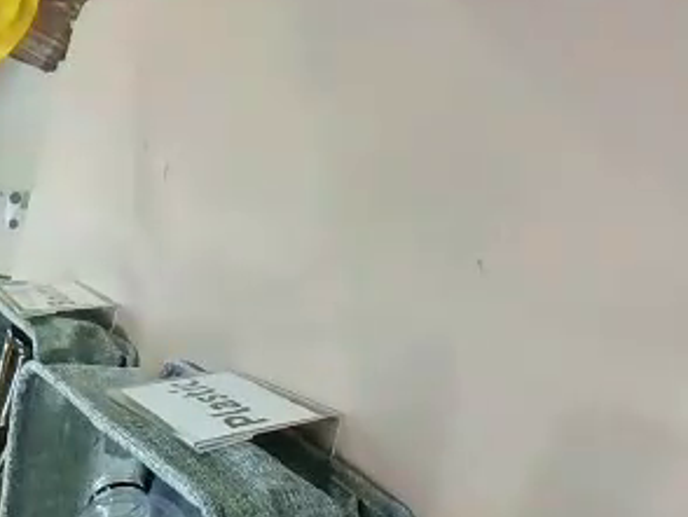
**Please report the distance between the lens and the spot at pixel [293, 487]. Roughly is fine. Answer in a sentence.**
The z-distance from the camera to the spot at pixel [293, 487] is 360 millimeters.

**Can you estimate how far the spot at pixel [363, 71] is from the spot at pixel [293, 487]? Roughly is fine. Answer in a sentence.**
Going straight from the spot at pixel [293, 487] to the spot at pixel [363, 71] covers 243 millimeters.

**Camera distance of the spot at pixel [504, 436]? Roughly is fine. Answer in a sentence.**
The image puts the spot at pixel [504, 436] at a depth of 348 millimeters.

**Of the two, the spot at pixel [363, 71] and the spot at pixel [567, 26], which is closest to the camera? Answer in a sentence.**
Of the spot at pixel [363, 71] and the spot at pixel [567, 26], the shallower in depth is the spot at pixel [567, 26].

